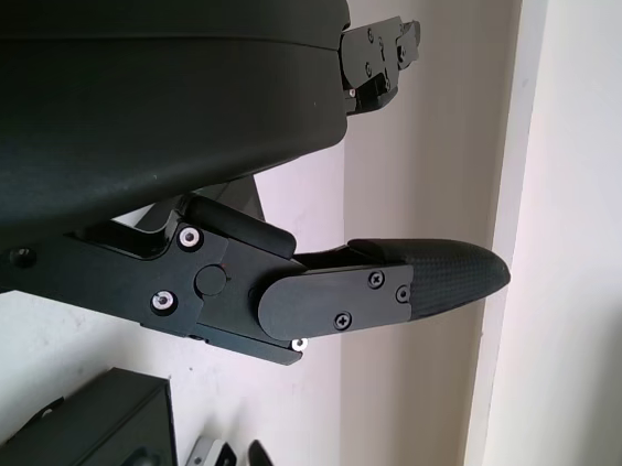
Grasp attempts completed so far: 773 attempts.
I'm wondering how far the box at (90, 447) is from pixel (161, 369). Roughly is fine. Roughly 9 centimeters.
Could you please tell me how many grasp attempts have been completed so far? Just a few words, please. 773 attempts
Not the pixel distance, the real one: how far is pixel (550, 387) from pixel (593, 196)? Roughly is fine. Somewhere around 25 centimeters.
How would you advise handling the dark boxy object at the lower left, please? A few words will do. Grip opposite sides, gently but firmly.
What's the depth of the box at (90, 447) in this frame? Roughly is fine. About 16 centimeters.
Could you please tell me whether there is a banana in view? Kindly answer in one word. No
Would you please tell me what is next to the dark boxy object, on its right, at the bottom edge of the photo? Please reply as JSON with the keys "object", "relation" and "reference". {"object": "small silver and black item", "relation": "next to", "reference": "dark boxy object"}
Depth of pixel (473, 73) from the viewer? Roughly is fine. Depth: 48 centimeters.
